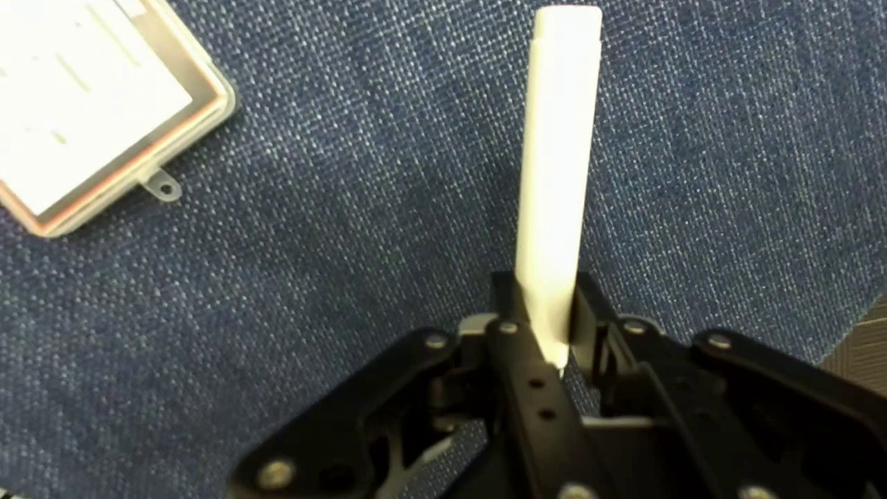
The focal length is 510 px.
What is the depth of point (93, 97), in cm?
18.5
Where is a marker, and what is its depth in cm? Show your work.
Position in the image: (560, 159)
Edges: (519, 184), (585, 192)
Apparent size = √((585 - 519)² + (192 - 184)²) = 66 px
Physical size ≈ 1.9 cm
Distance = focal length · physical size / apparent size = 510 · 1.9 / 66 = 14.7 cm
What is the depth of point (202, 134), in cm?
19.5
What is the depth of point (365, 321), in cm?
23.7
